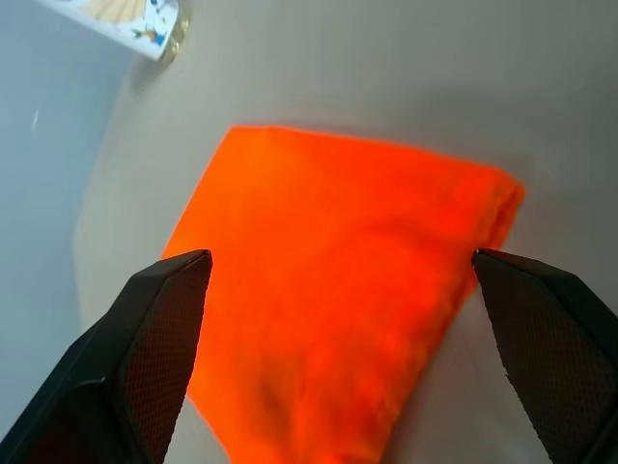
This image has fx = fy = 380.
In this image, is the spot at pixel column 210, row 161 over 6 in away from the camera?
yep

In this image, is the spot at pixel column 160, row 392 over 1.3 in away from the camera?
yep

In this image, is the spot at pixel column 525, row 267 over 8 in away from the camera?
nope

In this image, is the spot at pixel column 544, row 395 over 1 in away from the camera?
yep

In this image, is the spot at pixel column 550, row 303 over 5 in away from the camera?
nope

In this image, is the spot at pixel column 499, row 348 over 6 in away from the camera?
nope

